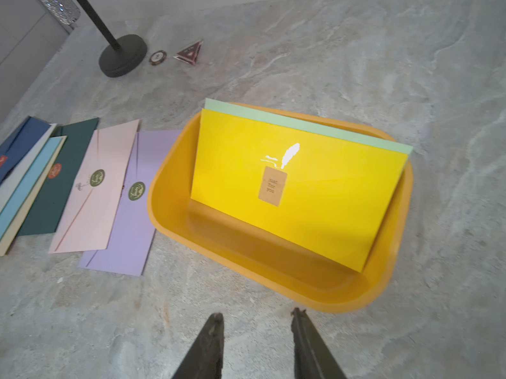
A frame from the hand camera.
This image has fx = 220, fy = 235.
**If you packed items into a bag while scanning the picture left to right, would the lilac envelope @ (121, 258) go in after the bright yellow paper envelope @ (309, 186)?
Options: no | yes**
no

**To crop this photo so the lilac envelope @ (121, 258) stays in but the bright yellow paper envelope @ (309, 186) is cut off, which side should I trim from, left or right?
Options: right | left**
right

